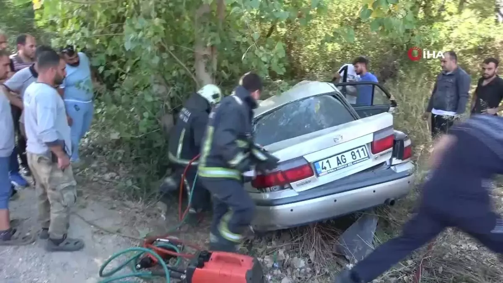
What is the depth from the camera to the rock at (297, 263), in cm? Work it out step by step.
Edges: (290, 262), (305, 262)
Real span across the view ≈ 13.6 cm
Span in the image = 305 - 290 = 15 px
Focal length ≈ 450 px
Depth = focal length * real span / span in the image = 450 * 13.6 / 15 = 408.0 cm
